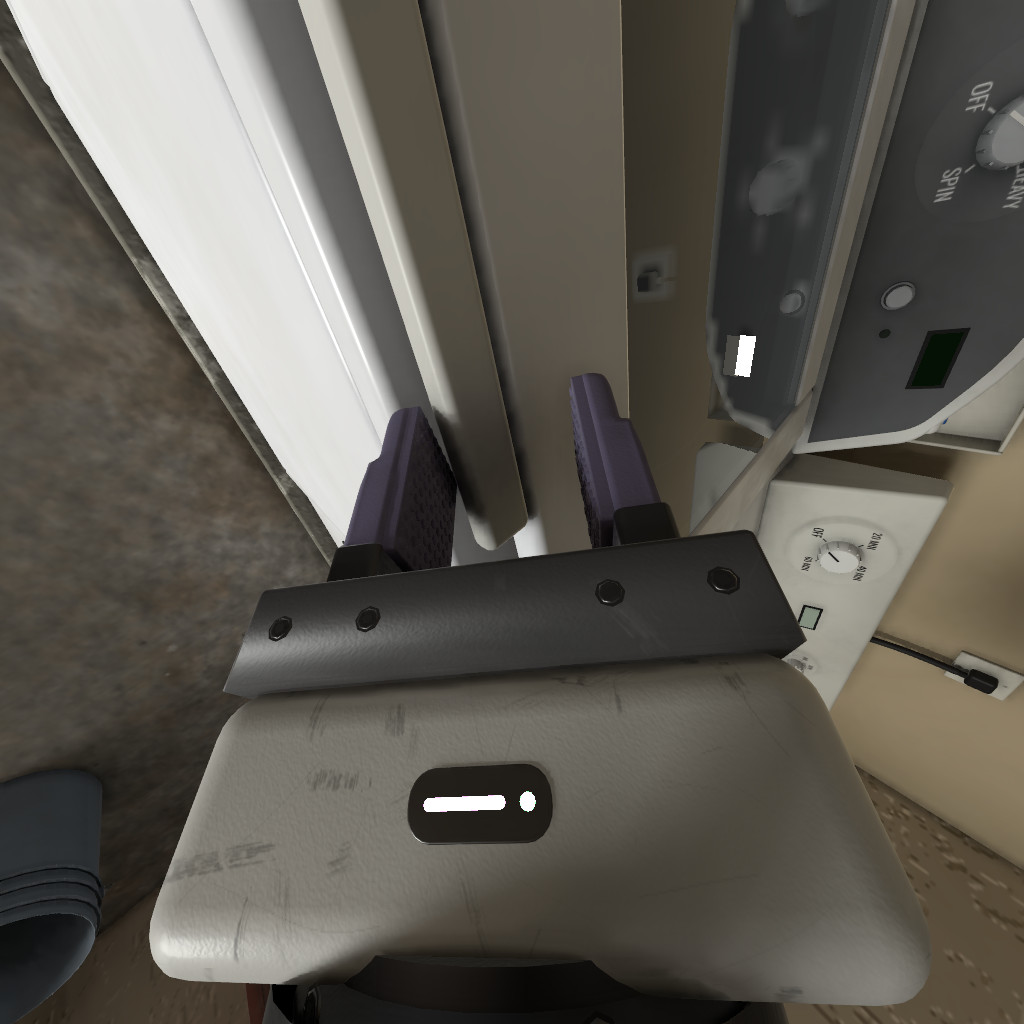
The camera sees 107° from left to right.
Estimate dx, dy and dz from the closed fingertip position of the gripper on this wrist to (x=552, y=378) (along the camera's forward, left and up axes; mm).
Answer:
(11, -17, 24)

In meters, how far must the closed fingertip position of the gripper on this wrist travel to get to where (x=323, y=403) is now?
0.17

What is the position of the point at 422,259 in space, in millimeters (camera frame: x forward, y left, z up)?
(94, 22, 63)

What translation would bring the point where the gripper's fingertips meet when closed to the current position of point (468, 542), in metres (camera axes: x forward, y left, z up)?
(0.091, 0.023, -0.044)

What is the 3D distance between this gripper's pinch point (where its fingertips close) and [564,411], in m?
0.04

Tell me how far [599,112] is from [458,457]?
0.12m

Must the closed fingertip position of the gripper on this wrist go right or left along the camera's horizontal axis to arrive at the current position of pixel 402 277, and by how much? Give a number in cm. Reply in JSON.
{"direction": "left", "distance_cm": 2.6}

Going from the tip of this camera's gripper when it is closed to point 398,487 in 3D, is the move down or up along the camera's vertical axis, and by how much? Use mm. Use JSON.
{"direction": "down", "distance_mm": 19}

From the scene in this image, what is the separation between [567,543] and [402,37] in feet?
0.53

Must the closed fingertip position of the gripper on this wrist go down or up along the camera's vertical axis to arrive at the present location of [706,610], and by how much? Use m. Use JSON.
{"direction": "down", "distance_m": 0.041}

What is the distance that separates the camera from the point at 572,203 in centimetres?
12.2

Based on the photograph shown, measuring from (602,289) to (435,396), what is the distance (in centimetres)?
8.3

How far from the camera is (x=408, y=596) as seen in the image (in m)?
0.07

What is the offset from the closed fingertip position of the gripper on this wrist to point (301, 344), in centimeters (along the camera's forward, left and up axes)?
(8.2, 11.6, 6.8)

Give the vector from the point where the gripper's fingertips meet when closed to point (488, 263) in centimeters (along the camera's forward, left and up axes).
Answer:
(-2.0, 0.5, 4.6)

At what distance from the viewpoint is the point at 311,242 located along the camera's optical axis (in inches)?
5.22

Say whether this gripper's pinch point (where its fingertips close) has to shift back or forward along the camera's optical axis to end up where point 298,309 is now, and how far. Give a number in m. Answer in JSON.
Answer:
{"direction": "forward", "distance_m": 0.053}

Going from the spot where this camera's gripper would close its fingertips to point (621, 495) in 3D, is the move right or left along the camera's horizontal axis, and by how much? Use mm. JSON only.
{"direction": "right", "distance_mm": 26}

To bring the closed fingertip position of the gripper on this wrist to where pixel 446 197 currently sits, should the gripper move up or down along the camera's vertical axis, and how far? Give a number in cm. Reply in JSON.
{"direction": "up", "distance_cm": 5.3}

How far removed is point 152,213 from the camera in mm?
397
